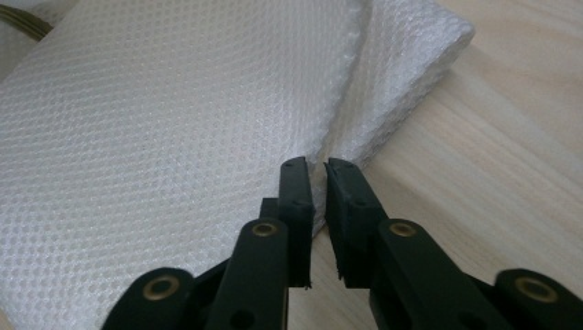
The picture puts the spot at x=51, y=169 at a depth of 12.4 centimeters.
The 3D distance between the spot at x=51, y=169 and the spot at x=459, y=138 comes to 16.4 centimeters.
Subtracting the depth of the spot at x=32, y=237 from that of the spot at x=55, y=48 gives 3.9 centimeters.
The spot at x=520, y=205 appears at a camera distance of 10.3 centimeters.
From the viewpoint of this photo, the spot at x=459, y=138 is 11.1 centimeters away.
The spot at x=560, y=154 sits 10.4 centimeters from the camera.
